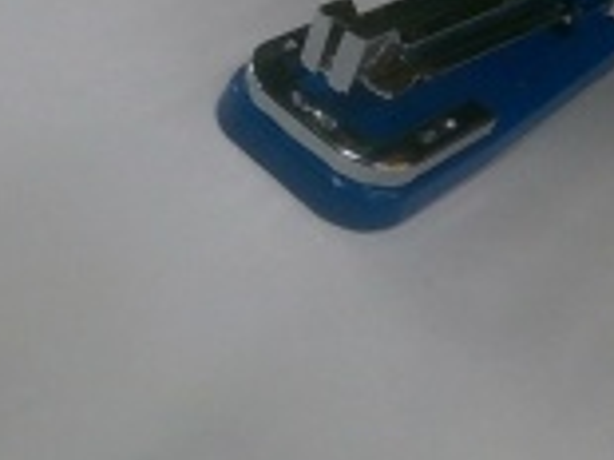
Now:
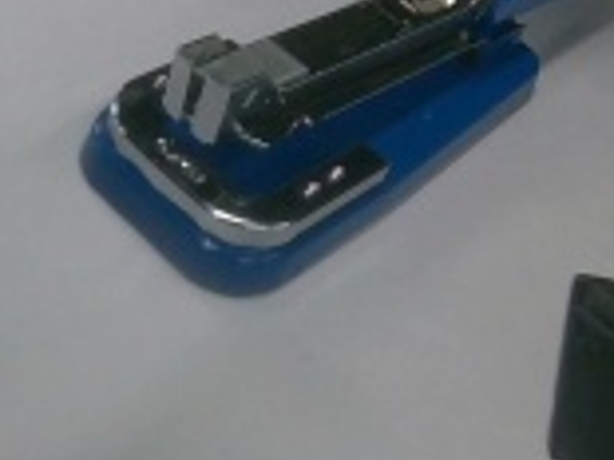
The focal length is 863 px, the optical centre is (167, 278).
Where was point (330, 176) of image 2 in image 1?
[445, 126]
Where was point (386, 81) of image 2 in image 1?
[492, 44]
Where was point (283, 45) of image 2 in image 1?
[403, 10]
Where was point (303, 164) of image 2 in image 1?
[421, 114]
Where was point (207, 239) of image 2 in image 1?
[337, 178]
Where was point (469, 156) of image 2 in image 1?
[564, 117]
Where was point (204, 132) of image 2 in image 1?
[338, 82]
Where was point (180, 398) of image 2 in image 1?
[318, 312]
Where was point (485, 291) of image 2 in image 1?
[584, 232]
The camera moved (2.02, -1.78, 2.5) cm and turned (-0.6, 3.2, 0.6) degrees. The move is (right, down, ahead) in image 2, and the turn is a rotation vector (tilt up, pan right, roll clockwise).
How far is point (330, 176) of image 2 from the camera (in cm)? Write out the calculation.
Same point in image 1: (445, 126)
Lens distortion: small
Corrected for the turn = (445, 126) rotated by (0.6, -3.2, -0.6) degrees = (392, 117)
Parallax in x = 392 − 330 = 62 px
Pixels from centre = 392 − 167 = 225 px
Depth = (focal length × move right − pixels from centre × move ahead) / parallax = (863 × 2.02 − 225 × 2.5) / 62 = (1743.26 − 562.5) / 62 = 1180.76 / 62 = 19.0 cm
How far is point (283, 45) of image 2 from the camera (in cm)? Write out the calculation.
Same point in image 1: (403, 10)
Lens distortion: small
Corrected for the turn = (403, 10) rotated by (0.6, -3.2, -0.6) degrees = (350, 2)
Parallax in x = 350 − 283 = 67 px
Pixels from centre = 350 − 167 = 183 px
Depth = (focal length × move right − pixels from centre × move ahead) / parallax = (863 × 2.02 − 183 × 2.5) / 67 = (1743.26 − 457.5) / 67 = 1285.76 / 67 = 19.2 cm
